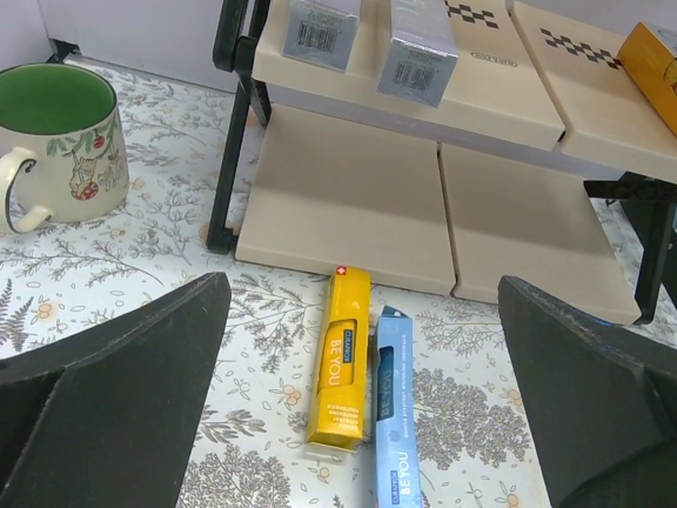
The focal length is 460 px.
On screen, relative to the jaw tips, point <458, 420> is lower.
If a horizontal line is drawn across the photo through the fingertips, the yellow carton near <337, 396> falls below it.
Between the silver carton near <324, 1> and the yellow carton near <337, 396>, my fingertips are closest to the silver carton.
